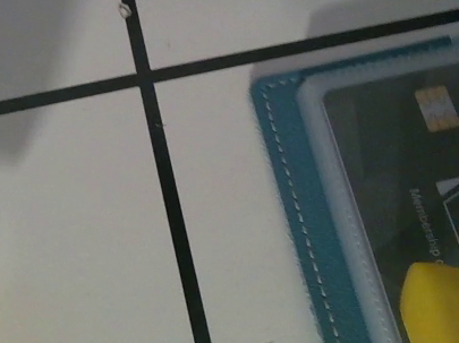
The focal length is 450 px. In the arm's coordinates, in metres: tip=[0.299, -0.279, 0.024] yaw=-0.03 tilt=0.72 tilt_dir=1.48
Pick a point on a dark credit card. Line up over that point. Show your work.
Dark credit card: pixel (439, 143)
Where the gripper would land: (176, 278)
Offset right in the picture: about 0.064 m
Offset up in the picture: about 0.032 m
Picture right, in the arm's axes = (cos(yaw), sin(yaw)) = (cos(-0.03), sin(-0.03)) = (1.000, -0.030)
Picture up, in the arm's axes = (-sin(yaw), cos(yaw)) = (0.030, 1.000)
Move = offset right * picture right + offset up * picture up = 0.064 * (1.000, -0.030) + 0.032 * (0.030, 1.000) = (0.065, 0.030) m
Target = tip + move = (0.299, -0.279) + (0.065, 0.030) = (0.364, -0.249) m
Distance to move = sqrt(0.065^2 + 0.030^2) = 0.072 m
Already lined up (within 0.02 m)? 0.072 >= 0.02, so no
